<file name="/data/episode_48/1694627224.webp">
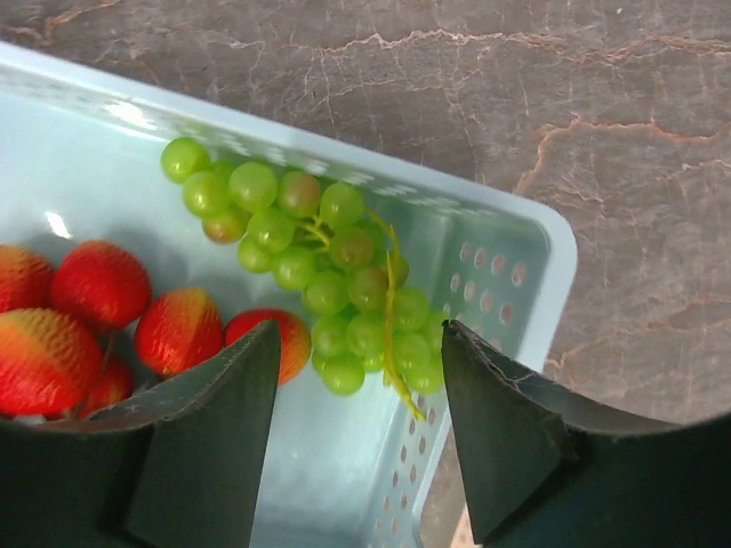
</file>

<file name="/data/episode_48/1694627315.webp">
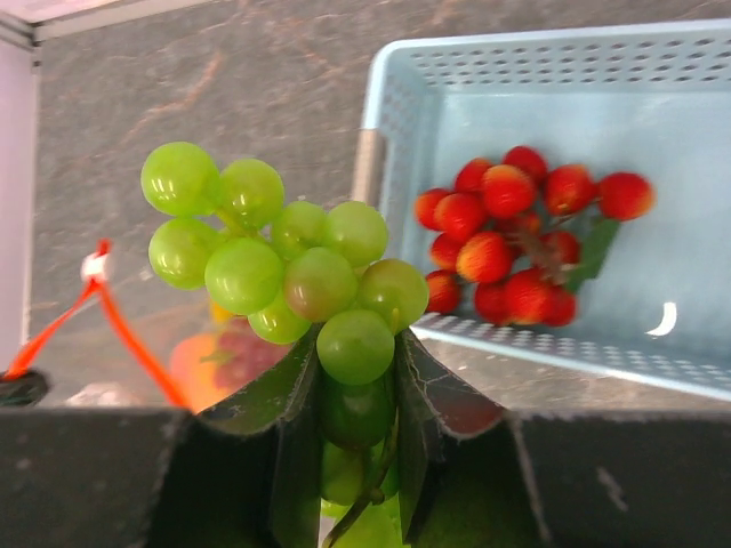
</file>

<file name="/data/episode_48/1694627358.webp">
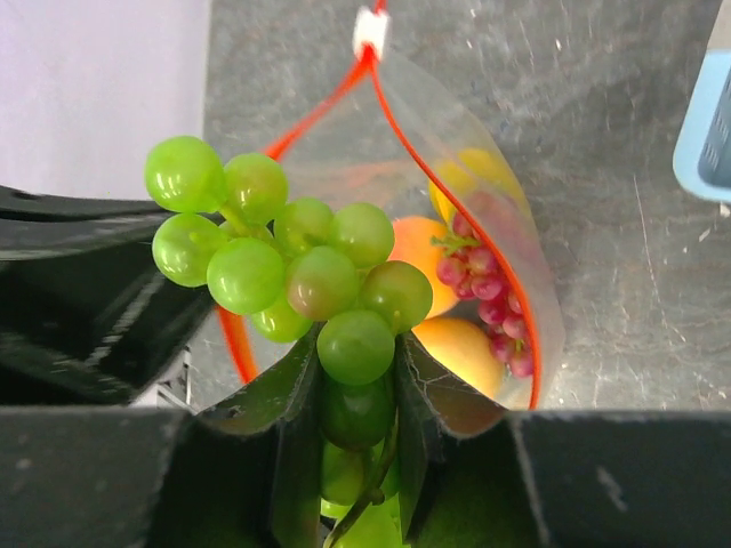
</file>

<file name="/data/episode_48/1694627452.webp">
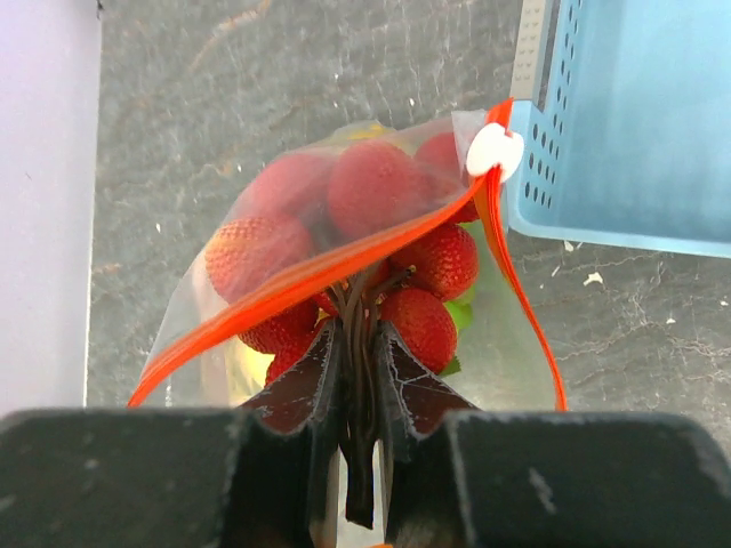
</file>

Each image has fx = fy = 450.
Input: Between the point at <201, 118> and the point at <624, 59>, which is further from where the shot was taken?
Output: point at <201, 118>
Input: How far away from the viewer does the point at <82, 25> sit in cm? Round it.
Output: 64
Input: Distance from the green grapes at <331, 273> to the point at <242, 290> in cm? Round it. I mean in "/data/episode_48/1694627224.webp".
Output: 5
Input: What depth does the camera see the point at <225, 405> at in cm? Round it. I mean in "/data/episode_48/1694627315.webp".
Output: 8
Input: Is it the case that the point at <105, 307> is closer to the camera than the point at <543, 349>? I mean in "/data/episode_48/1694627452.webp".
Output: no
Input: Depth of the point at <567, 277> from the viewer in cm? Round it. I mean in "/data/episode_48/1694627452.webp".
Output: 28
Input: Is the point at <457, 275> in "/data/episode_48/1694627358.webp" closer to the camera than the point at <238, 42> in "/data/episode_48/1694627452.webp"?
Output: yes
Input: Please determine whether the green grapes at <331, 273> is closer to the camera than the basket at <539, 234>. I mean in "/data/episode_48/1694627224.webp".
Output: no
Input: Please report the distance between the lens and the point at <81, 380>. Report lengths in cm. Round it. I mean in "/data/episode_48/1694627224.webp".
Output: 15
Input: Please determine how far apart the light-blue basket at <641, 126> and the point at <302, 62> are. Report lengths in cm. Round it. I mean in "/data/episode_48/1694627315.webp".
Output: 32
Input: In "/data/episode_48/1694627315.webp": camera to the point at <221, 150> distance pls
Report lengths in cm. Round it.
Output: 50
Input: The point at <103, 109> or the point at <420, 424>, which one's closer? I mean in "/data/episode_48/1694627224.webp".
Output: point at <103, 109>
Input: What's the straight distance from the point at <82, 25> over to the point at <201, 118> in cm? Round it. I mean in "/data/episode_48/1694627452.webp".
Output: 35
